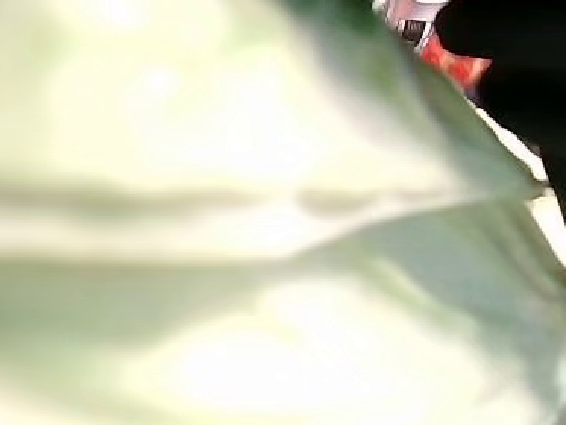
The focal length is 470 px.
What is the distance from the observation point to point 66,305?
0.06 m

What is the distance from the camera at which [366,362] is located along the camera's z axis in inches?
2.89

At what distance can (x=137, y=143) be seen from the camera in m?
0.06

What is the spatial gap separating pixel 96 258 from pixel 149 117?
0.02 metres

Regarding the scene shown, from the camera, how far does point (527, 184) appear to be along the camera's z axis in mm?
87

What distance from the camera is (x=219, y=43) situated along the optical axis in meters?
0.07

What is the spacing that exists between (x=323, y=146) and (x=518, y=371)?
50 millimetres

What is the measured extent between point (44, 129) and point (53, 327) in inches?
0.95

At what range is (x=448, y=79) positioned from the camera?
0.08 metres

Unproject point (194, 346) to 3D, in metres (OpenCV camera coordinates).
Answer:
(-0.012, 0.018, 0.065)

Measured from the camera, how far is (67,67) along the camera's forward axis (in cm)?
5.8

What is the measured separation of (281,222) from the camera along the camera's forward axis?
0.07m

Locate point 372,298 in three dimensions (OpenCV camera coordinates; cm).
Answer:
(1.4, 1.3, 7.4)

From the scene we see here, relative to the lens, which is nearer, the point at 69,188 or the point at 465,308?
the point at 69,188

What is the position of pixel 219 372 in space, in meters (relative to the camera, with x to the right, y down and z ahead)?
(-0.009, 0.022, 0.066)

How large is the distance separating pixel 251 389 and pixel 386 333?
0.89 inches

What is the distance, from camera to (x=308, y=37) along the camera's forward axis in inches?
2.71

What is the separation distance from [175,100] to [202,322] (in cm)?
3.0
